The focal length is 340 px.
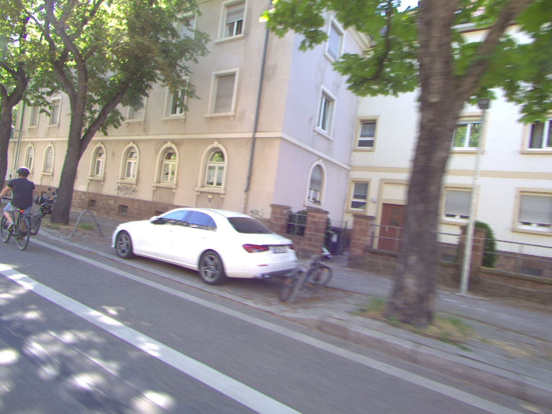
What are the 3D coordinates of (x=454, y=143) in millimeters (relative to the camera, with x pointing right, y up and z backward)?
(2666, 916, -4937)

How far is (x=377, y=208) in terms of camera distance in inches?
627

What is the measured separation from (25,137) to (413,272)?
96.1 feet

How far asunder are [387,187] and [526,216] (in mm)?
5666

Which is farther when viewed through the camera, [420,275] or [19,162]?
[19,162]

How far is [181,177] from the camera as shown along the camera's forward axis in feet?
50.2

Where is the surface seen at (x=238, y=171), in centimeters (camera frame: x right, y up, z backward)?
(-142, 130, -1333)

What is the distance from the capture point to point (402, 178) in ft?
50.7

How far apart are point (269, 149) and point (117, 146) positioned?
33.1ft

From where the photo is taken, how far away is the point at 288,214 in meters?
12.2

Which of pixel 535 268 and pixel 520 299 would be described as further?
pixel 535 268

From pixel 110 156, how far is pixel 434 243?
18150 mm

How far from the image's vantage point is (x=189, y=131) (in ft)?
50.1

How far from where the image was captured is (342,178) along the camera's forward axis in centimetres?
1655

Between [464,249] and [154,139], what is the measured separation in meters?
13.9

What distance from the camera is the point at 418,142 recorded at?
16.7ft

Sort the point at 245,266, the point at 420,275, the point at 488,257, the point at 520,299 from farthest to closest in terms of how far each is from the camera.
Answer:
the point at 488,257 → the point at 520,299 → the point at 245,266 → the point at 420,275

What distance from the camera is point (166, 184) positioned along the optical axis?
635 inches

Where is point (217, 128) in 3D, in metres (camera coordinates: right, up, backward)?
(-2.37, 3.10, -14.27)

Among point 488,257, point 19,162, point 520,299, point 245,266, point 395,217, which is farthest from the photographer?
point 19,162

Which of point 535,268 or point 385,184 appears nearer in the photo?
point 535,268

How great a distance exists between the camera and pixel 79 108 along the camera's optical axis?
12168mm

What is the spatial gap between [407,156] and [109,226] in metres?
13.4
